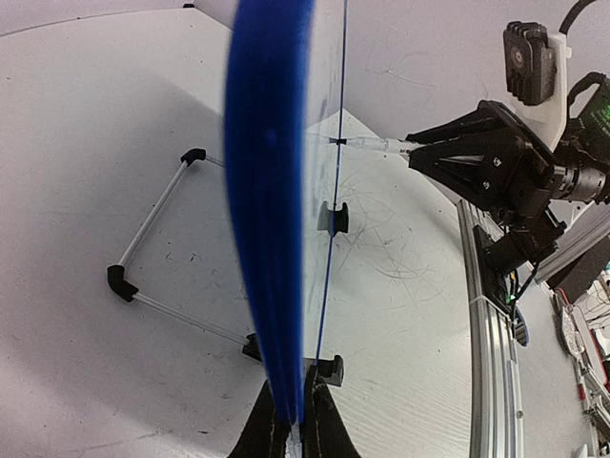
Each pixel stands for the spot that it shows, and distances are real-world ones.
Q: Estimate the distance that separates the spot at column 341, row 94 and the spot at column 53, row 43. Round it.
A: Around 52 cm, point to point.
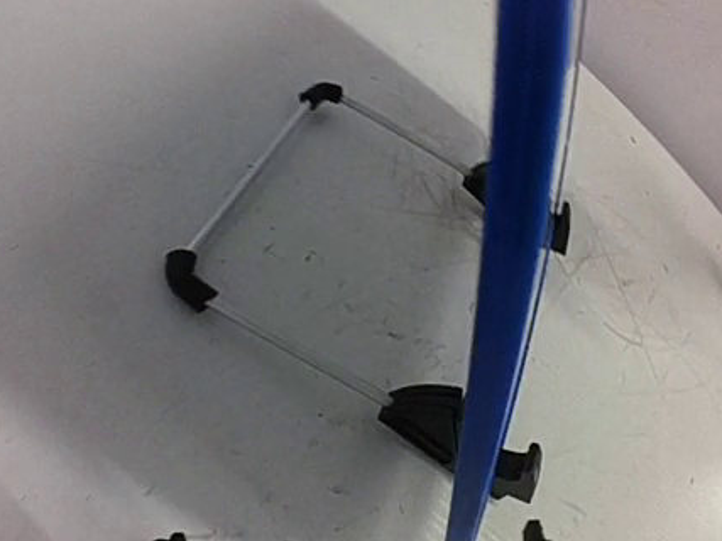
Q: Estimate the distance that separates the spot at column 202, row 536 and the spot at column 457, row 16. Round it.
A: Around 46 cm, point to point.
